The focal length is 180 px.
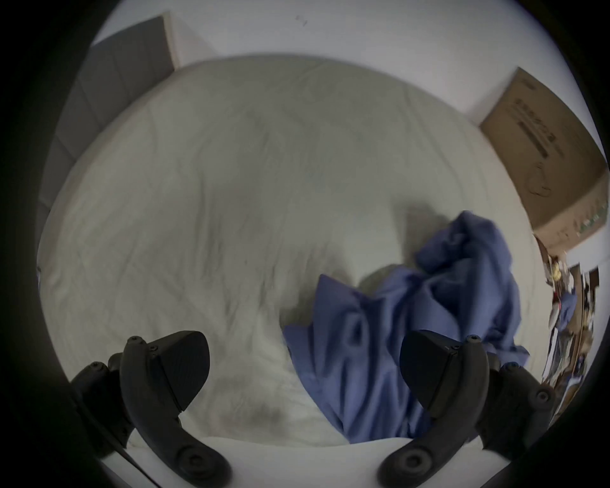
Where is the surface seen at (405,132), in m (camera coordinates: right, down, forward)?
(0.183, -0.205, 0.255)

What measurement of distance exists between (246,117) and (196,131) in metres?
0.081

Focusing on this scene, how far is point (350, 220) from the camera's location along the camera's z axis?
0.175 metres

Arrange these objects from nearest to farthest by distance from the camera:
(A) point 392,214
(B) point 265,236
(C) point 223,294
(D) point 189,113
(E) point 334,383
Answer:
(E) point 334,383 → (C) point 223,294 → (B) point 265,236 → (A) point 392,214 → (D) point 189,113

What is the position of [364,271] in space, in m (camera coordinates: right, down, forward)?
(0.055, 0.025, 0.159)

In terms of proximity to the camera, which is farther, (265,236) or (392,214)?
(392,214)

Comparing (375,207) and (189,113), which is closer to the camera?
(375,207)

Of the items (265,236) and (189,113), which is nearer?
(265,236)

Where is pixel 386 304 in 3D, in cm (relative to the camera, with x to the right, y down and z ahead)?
(6.6, 4.9, 13.1)

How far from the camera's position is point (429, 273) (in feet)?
0.533

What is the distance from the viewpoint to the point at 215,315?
0.133 meters

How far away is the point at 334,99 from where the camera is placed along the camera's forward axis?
0.866 feet

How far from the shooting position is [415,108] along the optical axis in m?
0.318

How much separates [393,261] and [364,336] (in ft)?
0.261

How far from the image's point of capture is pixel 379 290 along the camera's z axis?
147mm

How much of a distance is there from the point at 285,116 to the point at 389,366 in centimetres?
32.9

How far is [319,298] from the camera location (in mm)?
135

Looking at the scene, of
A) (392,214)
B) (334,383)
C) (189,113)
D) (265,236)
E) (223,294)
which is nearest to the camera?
(334,383)

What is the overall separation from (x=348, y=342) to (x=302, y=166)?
0.182 m

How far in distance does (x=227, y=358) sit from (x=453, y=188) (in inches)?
14.67

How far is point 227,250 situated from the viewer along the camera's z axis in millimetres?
153

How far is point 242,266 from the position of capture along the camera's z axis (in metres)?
0.150

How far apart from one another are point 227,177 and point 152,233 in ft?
0.342
